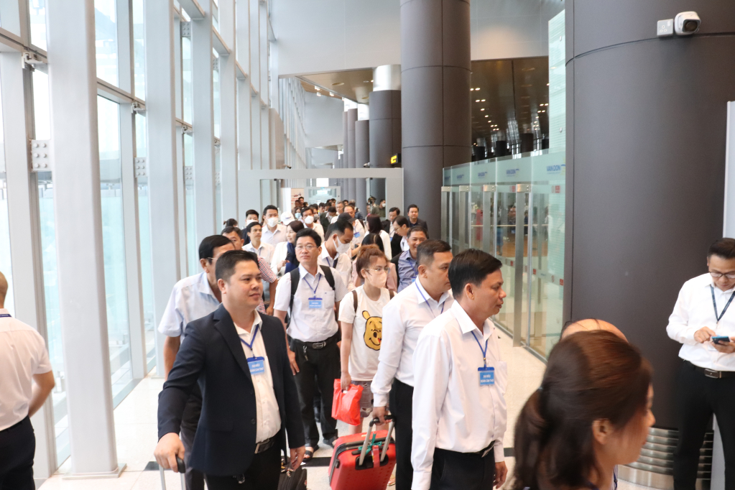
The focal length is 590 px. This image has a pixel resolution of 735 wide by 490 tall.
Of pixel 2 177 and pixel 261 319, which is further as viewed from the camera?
pixel 2 177

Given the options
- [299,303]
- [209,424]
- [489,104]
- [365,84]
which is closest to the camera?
[209,424]

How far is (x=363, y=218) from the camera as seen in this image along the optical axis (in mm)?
20969

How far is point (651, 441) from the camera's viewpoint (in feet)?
14.3

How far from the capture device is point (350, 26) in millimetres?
22438

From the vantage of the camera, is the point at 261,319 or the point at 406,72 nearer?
the point at 261,319

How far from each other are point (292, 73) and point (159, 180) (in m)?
17.3

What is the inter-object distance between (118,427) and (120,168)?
287cm

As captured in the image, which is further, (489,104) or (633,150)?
(489,104)

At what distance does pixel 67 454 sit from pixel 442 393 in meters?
4.09

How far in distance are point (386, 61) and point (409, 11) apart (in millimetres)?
7392

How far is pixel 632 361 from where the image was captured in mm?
1293

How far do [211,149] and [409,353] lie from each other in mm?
7389

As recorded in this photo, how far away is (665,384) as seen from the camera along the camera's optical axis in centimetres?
431

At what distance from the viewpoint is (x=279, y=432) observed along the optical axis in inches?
110

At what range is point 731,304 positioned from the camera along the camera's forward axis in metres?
3.65

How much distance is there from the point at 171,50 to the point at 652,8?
5435 millimetres

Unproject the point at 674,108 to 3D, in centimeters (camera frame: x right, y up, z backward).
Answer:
(216, 96, -414)

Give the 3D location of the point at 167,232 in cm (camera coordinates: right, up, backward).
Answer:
(-250, 16, -735)

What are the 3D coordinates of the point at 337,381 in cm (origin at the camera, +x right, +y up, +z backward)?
(-22, -100, -431)

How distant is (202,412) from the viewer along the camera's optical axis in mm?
2625

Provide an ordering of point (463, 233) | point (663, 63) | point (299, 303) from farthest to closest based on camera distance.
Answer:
point (463, 233) > point (299, 303) > point (663, 63)

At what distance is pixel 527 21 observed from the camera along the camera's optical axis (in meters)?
21.0
